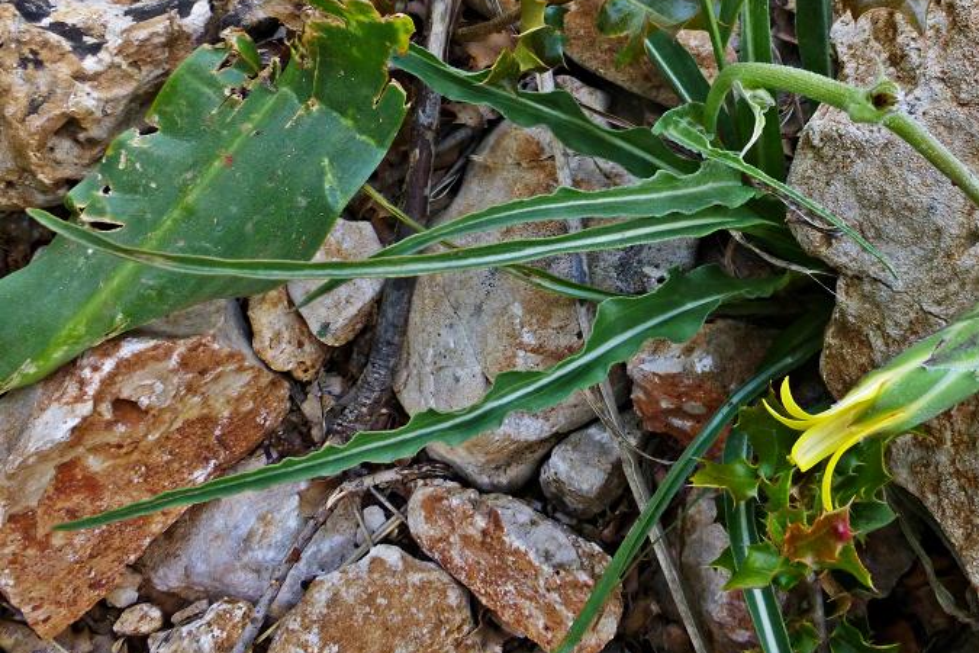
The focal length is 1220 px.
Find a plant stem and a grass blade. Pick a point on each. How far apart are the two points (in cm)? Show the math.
Plant stem: at (885, 118), depth ~ 28.6 cm
Grass blade: at (419, 260), depth ~ 30.3 cm
Gap in the image plane ~ 11.7 cm
Depth gap = 30.3 - 28.6 = 1.7 cm
Total distance = sqrt(gap in the image plane**2 + depth gap**2) = sqrt(11.7**2 + 1.7**2) = 11.8 cm
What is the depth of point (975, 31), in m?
0.334
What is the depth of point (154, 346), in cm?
37.5
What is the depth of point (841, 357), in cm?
34.7
